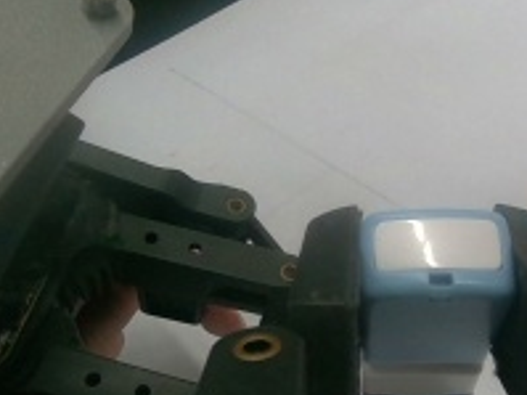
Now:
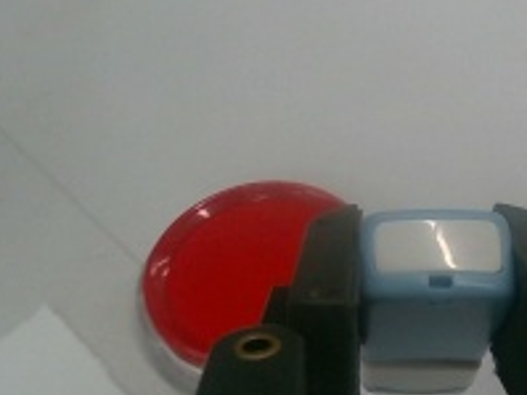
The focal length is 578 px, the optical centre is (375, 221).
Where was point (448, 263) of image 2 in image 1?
moved
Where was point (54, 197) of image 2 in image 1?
hidden
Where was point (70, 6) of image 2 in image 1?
[339, 50]
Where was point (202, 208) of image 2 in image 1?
out of view
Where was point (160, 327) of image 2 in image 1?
out of view
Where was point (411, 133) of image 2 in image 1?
out of view
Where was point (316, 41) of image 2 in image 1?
out of view
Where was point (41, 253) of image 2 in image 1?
hidden
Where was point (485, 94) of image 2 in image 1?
out of view
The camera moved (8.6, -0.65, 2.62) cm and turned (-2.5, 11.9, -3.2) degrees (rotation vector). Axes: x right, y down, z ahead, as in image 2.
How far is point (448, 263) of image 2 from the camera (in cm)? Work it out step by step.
In image 1: it moved, so can't triangulate
Depth by eye ≈ 8.6 cm
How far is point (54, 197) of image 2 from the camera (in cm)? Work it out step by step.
In image 1: hidden, so can't triangulate
Depth by eye ≈ 23.4 cm
